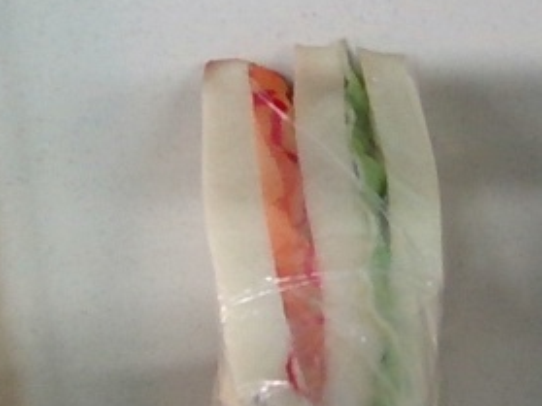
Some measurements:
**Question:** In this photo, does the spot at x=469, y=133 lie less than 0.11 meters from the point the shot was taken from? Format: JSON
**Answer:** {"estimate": false}

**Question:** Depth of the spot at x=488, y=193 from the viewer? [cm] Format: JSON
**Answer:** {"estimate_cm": 18.5}

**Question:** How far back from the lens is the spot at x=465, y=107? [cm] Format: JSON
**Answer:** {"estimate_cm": 18.0}

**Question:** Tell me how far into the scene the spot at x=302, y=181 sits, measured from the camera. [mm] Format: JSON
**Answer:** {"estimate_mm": 139}

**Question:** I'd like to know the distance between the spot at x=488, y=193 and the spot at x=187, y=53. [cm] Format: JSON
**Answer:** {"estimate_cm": 8.1}

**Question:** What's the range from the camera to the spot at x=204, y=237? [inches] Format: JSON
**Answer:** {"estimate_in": 7.8}

